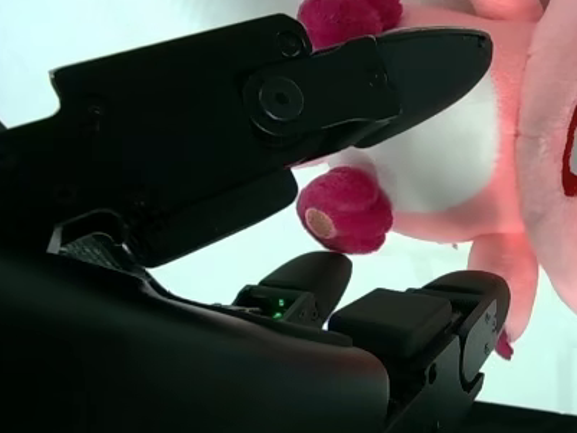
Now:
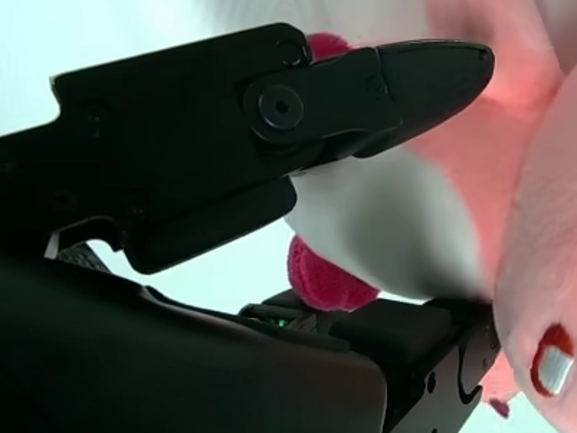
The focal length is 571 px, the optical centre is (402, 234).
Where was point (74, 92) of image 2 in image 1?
on the gripper
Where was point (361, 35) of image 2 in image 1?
hidden
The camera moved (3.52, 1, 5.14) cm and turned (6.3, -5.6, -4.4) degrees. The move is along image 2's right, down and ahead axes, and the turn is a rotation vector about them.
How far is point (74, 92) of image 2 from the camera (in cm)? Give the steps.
In image 1: it moves with the camera, so can't triangulate
Depth by eye ≈ 6.9 cm
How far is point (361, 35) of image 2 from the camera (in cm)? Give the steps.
In image 1: hidden, so can't triangulate
Depth by eye ≈ 18.2 cm
